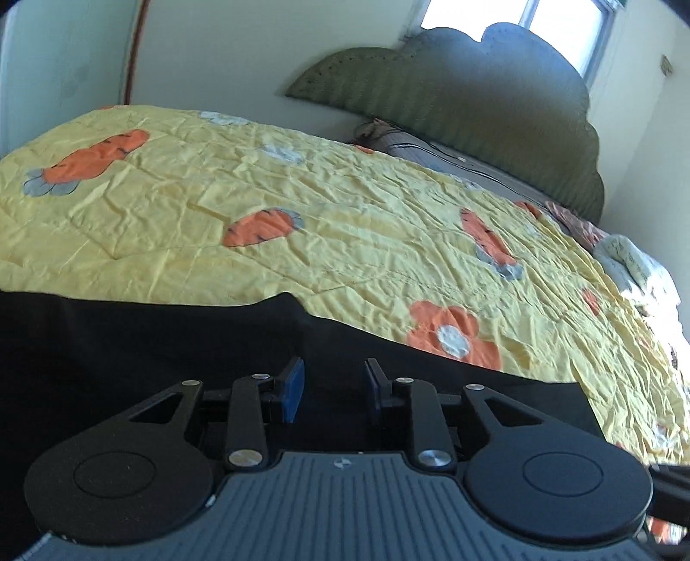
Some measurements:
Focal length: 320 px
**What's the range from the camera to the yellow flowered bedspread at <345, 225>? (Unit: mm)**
About 344 millimeters

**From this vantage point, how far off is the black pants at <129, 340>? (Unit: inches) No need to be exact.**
About 6 inches

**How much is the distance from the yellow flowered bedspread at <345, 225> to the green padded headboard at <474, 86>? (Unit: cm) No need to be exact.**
About 127 centimeters

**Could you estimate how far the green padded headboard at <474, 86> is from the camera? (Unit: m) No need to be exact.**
About 1.12 meters

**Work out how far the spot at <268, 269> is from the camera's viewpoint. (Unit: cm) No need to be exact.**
About 25 centimeters

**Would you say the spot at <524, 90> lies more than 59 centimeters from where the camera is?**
Yes

